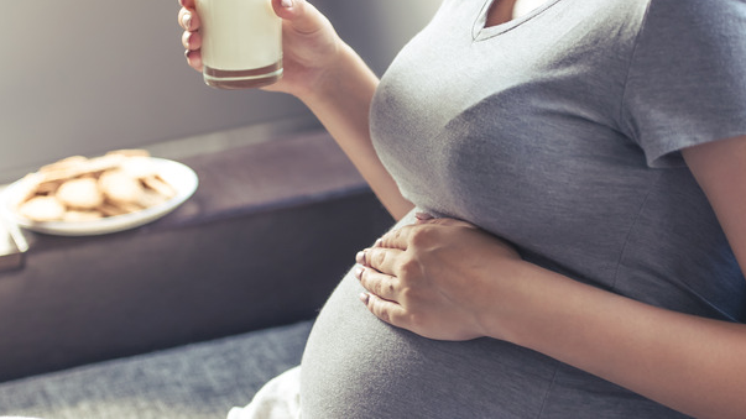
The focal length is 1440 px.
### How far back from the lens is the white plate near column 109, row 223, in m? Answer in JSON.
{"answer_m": 1.41}

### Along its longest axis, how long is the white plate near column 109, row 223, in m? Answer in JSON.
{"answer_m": 0.19}

